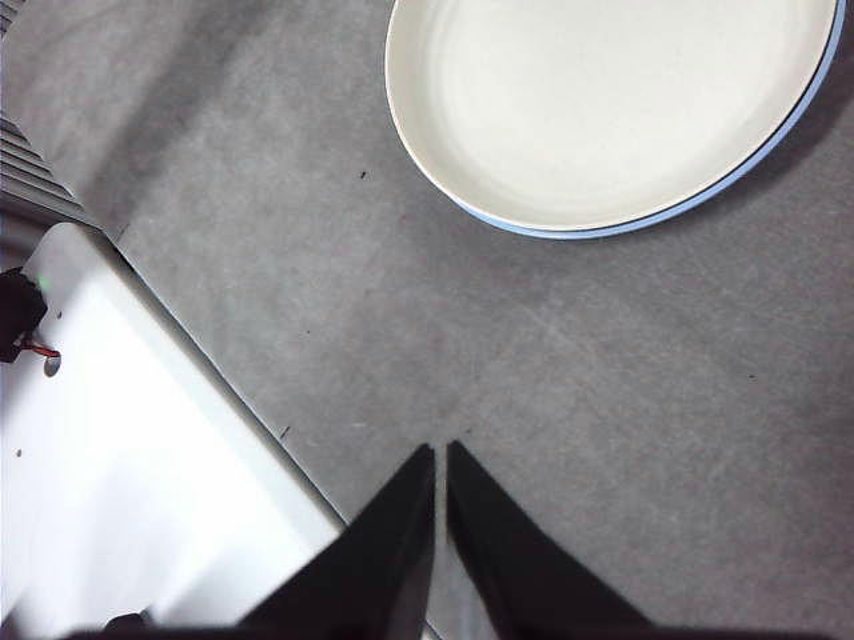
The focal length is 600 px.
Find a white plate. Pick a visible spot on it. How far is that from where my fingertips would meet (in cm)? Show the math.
Where the fingertips would meet: pixel (442, 462), depth ≈ 12.3 cm
White plate: pixel (567, 119), depth ≈ 30.0 cm
Forward = object depth − fingertip depth = 30.0 − 12.3 = 17.7 cm
Right of the fingertips ≈ 6.4 cm
Down from the fingertips ≈ -12.9 cm
Straight-line distance = √(forward² + right² + down²) = √(17.7² + 6.4² + (-12.9)²) = 22.8 cm
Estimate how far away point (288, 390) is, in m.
0.351
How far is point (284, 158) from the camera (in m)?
0.390
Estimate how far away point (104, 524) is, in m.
0.391
